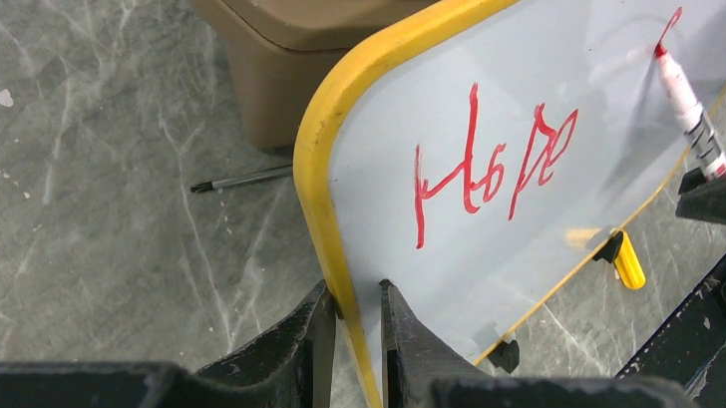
Operator: Suppose the image is cut in two down the middle and only the right piece is saved. Is the marker at [715, 165] in the saved piece?
Robot: yes
Operator: A rope from the camera is just long enough to reach the word at [424, 194]. Would it reach the marker at [715, 165] too?
Robot: no
Operator: Suppose you list the objects from nearest to farthest relative to the camera. Is the word at [424, 194] listed earlier than the marker at [715, 165]?
Robot: yes
Operator: Seen from the camera, is the motion left or right when the hand shifts sideways from where the marker at [715, 165] is to where the word at [424, 194] is?
Robot: left
